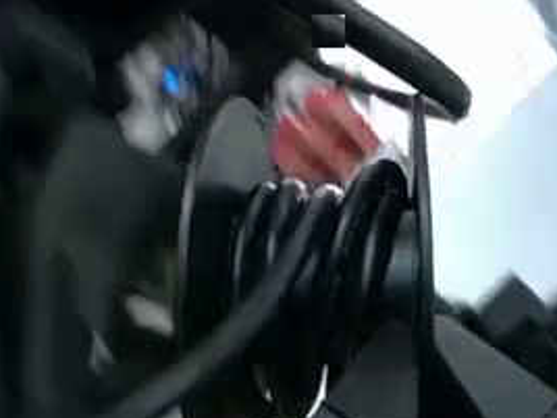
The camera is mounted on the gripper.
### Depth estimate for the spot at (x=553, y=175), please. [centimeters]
349.8 cm.

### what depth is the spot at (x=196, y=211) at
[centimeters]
11.8 cm.

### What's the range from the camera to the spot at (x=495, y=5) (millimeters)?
3972 mm.

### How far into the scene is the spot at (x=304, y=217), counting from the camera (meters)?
0.122 m.

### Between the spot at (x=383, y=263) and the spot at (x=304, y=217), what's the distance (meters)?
0.017 m.

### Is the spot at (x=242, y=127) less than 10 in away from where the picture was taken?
Yes.

